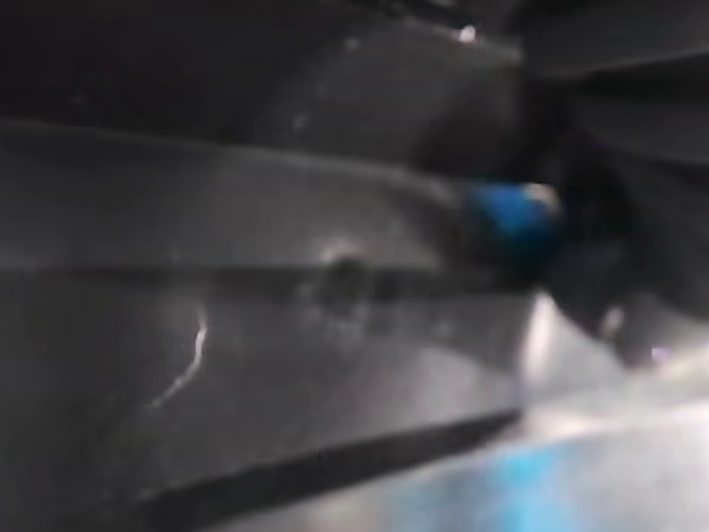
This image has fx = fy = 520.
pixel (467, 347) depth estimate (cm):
10.9
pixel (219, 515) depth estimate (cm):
8.4
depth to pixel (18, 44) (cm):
9.3
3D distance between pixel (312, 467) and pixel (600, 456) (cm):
6.3
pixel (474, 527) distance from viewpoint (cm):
9.2
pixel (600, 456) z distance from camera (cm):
10.5
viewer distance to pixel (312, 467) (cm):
9.1
